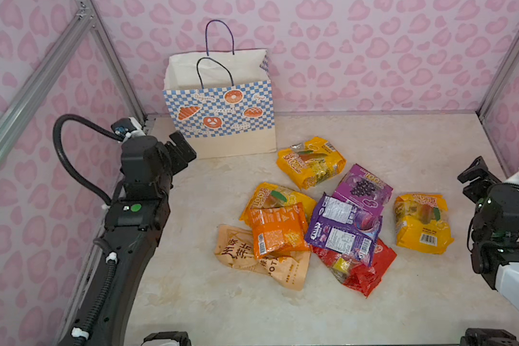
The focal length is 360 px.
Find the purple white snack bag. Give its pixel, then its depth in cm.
(337, 226), 87.9 cm
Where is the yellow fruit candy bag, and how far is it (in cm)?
(265, 195), 95.9 cm
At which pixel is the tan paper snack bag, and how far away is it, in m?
(234, 247), 0.865 m
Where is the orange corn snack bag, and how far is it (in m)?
(276, 231), 0.853 m
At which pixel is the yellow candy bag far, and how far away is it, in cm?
(311, 162), 103.0 cm
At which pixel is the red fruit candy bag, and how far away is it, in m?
(362, 276), 0.840 m
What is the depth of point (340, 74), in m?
1.147
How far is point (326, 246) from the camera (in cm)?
85.9
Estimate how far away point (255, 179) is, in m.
1.064
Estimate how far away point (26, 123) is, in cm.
70.2
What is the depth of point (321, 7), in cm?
98.1
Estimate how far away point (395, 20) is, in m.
1.011
